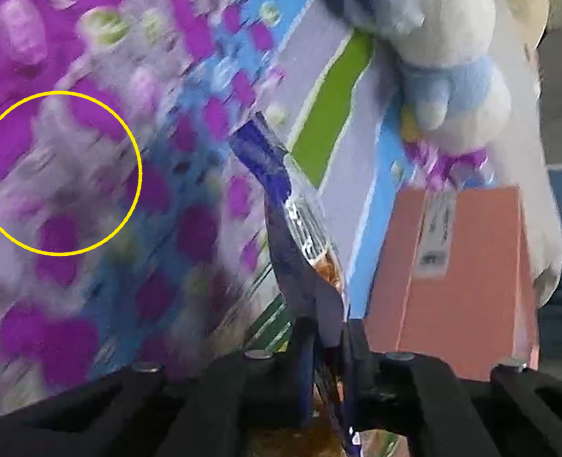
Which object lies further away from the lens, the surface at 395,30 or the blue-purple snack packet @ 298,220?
That would be the surface at 395,30.
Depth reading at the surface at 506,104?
Roughly 45.6 cm from the viewpoint.
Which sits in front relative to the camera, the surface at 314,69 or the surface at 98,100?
Pretty sure it's the surface at 98,100.
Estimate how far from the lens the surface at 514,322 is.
The surface at 514,322 sits about 34.0 cm away.
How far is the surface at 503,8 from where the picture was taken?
84.5 cm, roughly.
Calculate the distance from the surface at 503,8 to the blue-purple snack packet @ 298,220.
Approximately 90.9 cm.
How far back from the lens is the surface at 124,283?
18.2 cm or so.
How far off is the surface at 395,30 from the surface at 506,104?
~17.2 cm
